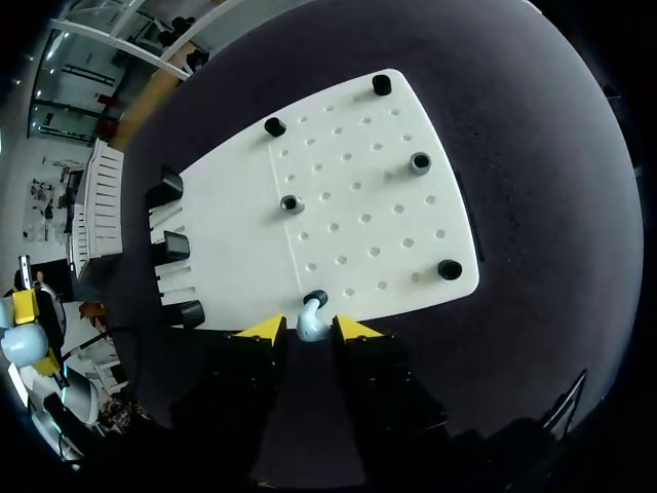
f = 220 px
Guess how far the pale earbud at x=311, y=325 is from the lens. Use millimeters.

98 millimeters

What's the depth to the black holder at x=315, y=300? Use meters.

0.123 meters

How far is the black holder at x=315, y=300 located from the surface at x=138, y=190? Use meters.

0.318 meters

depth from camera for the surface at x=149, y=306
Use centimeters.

23.1 centimeters

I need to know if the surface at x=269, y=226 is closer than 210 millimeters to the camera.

yes

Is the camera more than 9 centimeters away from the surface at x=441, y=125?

yes

